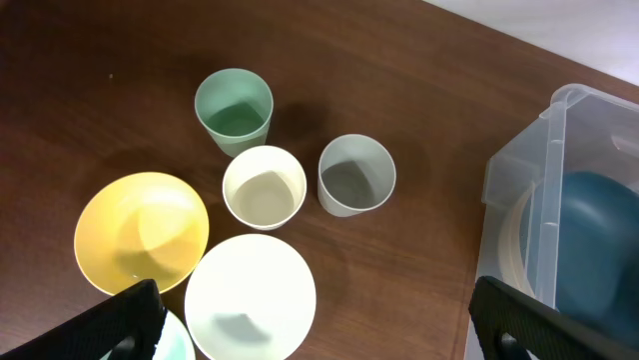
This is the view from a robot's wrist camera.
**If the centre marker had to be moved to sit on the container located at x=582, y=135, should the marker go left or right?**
right

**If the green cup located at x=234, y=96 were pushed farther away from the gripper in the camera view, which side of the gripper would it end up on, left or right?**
left

